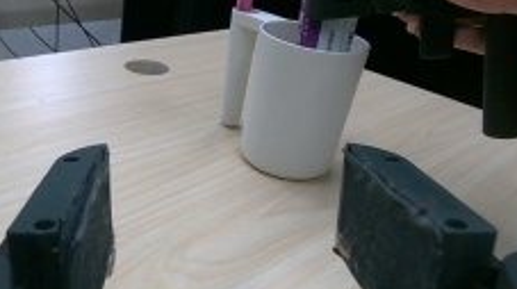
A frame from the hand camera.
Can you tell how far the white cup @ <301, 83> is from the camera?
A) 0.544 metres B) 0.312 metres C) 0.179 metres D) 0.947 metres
B
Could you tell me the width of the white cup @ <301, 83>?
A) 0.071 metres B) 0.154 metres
A
